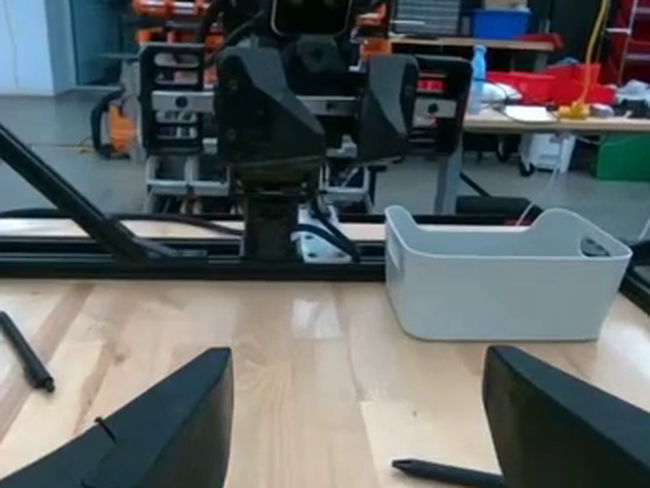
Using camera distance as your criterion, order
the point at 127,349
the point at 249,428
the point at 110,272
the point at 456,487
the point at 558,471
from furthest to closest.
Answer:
1. the point at 110,272
2. the point at 127,349
3. the point at 249,428
4. the point at 456,487
5. the point at 558,471

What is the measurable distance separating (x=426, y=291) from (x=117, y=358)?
25.5cm

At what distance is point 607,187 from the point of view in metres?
4.115

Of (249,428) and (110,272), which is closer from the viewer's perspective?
(249,428)

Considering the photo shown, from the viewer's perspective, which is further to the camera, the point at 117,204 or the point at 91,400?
the point at 117,204

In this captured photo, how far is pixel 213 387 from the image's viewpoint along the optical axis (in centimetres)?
8.5

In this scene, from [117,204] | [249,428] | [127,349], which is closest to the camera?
[249,428]

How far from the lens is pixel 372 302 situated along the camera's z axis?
1.942ft

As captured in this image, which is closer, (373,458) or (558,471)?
(558,471)

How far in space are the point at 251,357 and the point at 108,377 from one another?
0.111 metres

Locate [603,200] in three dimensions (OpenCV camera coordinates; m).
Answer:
(1.706, -0.263, 3.820)

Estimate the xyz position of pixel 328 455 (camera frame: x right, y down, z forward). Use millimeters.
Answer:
(2, 133, 380)

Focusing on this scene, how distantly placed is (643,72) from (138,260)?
4077 mm

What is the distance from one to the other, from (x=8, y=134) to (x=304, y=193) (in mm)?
283

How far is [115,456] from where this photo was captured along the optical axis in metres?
0.063

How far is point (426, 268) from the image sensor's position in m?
0.497

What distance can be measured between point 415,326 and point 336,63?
0.842 feet

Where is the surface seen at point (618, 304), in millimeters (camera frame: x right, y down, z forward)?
(292, 61, 618)

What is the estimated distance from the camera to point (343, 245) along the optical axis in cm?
64.5

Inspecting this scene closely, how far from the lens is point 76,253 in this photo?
0.622 meters

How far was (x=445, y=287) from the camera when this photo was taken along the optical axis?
50.3cm

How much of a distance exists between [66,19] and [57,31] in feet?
0.451

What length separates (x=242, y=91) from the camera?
0.309m
